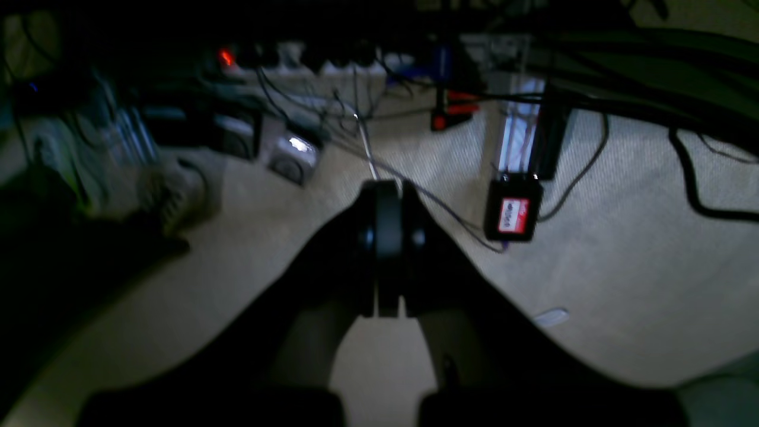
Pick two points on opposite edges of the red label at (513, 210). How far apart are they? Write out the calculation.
Real span ≈ 6.9 cm
Endpoints: (510, 233), (516, 198)
Span in pixels = √((516 - 510)² + (233 - 198)²) = 36 px
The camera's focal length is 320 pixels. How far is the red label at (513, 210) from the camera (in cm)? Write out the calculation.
Depth = focal length · real span / span in pixels = 320 · 6.9 / 36 = 61.3 cm
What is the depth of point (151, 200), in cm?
75.1
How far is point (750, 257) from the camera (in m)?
0.726
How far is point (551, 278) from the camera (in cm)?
81.0
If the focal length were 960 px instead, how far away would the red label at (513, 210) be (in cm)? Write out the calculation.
Depth = focal length · real span / span in pixels = 960 · 6.9 / 36 = 184.0 cm
